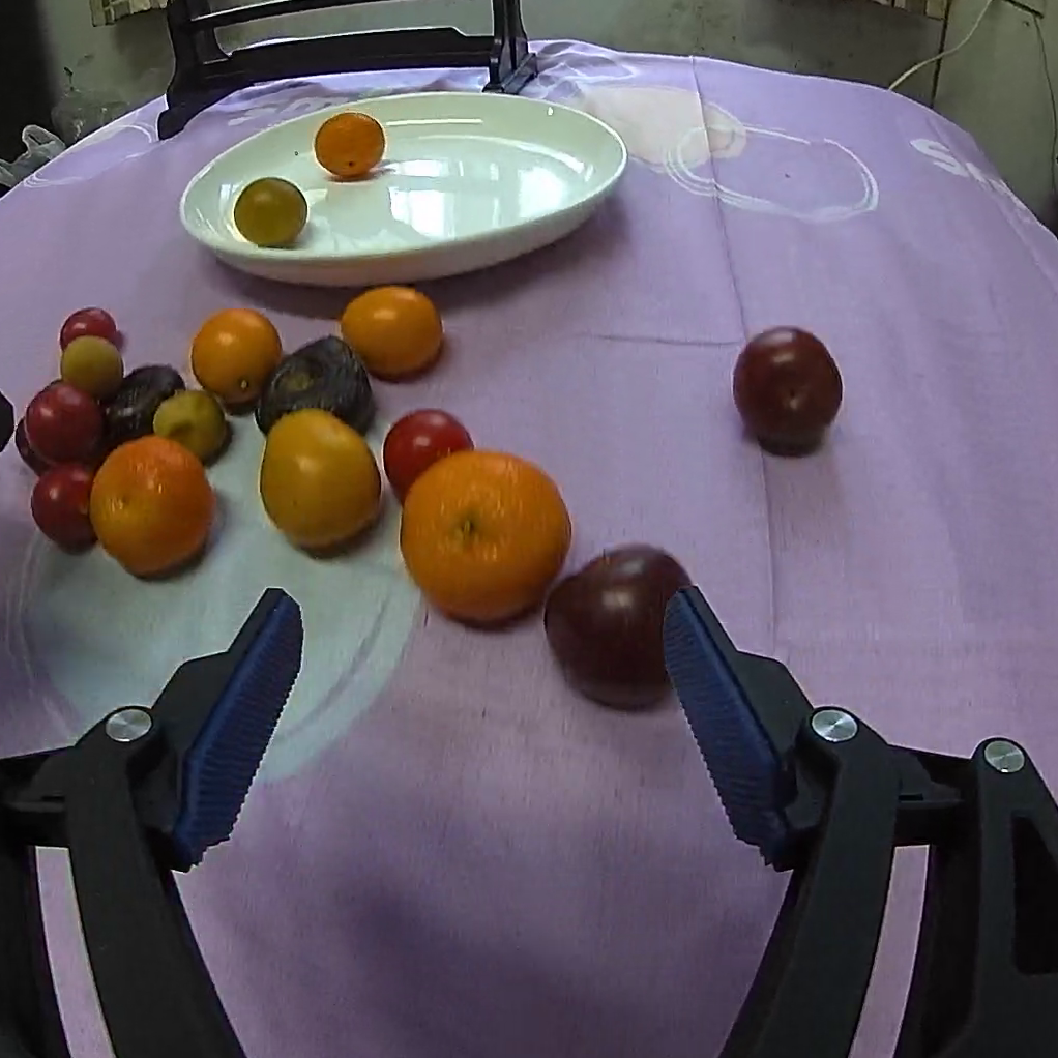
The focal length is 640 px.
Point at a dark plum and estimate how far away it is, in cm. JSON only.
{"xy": [617, 625], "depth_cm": 13.9}
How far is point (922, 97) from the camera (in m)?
0.82
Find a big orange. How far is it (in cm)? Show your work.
Position in the image: (485, 534)
Endpoints: (435, 608), (527, 460)
Apparent span = √((527 - 435)² + (608 - 460)²) = 174 px
Physical span ≈ 4.6 cm
Depth = focal length · physical span / apparent span = 640 · 4.6 / 174 = 16.9 cm
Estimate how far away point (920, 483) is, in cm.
19.1
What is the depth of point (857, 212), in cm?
32.4
